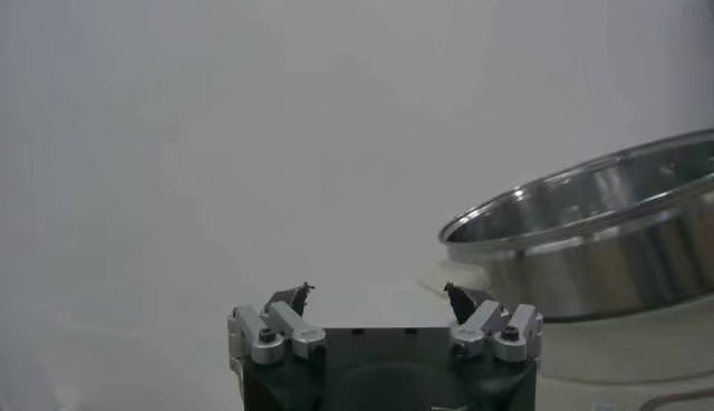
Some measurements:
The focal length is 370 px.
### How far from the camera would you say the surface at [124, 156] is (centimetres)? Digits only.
59.8

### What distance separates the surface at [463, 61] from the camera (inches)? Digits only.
28.4

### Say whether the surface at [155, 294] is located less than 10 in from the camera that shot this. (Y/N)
N

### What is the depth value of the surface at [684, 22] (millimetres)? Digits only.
841

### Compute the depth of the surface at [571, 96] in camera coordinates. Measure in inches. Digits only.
30.2

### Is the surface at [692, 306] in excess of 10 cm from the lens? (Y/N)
Y

